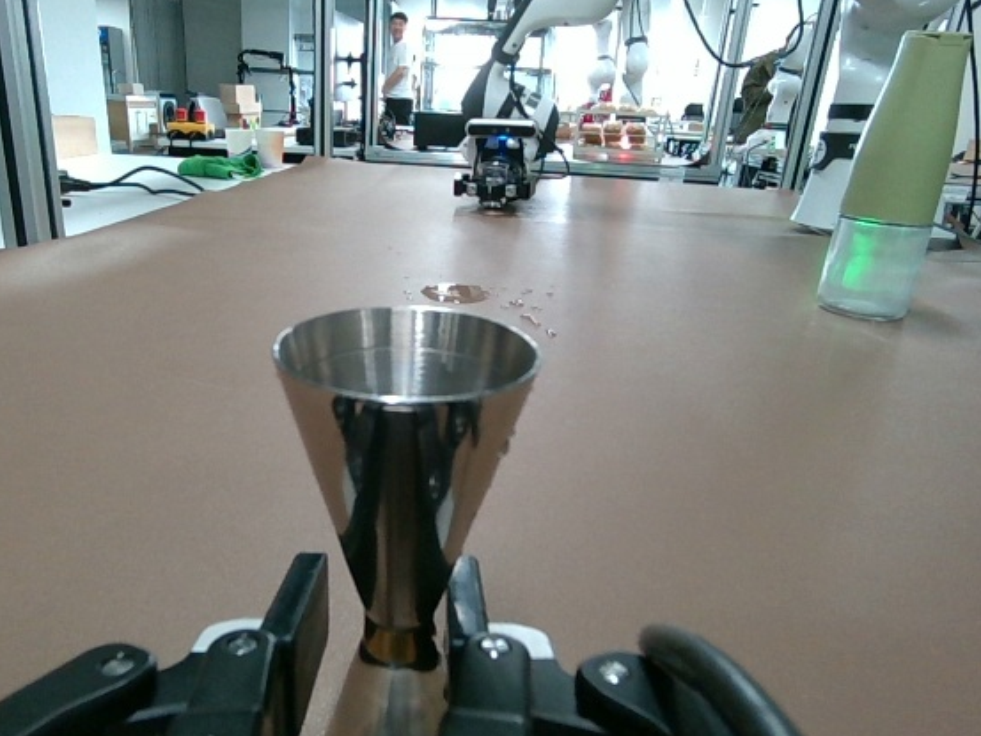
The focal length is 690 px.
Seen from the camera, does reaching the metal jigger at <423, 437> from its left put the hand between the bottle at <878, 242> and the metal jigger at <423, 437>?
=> no
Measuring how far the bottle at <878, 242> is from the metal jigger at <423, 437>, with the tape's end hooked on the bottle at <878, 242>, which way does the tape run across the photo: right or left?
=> left
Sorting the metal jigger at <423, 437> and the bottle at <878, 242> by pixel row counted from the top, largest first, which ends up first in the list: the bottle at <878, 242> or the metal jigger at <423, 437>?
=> the metal jigger
